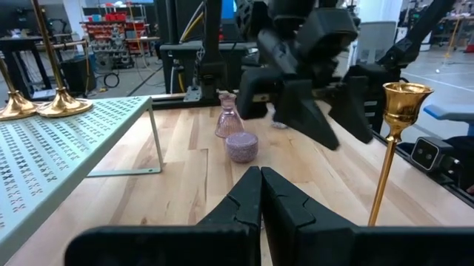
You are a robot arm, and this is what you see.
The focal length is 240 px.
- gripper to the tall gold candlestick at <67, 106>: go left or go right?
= left
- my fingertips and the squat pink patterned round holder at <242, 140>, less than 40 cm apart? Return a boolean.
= True
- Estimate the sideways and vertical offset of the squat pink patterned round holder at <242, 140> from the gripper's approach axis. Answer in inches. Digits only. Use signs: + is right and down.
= -0.2, 4.1
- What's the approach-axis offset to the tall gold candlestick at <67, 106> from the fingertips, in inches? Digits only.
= 8.5
